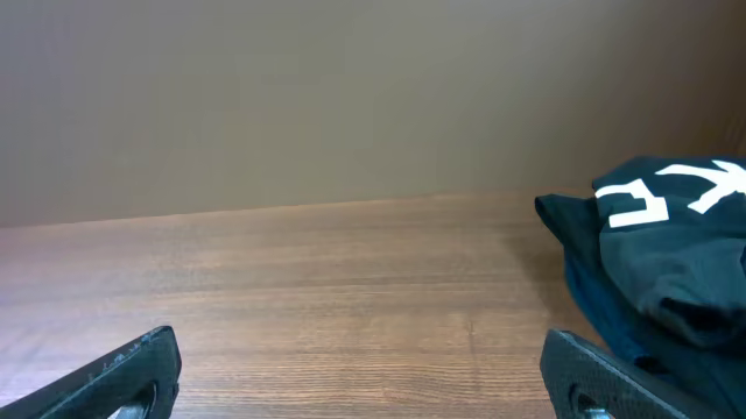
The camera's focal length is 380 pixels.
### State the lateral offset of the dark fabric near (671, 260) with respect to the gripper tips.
right by 214 mm

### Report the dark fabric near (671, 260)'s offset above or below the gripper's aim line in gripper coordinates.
down by 73 mm

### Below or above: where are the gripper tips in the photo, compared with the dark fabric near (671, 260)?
below

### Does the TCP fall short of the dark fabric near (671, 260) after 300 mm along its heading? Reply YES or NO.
NO

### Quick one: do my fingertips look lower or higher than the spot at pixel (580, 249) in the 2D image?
lower

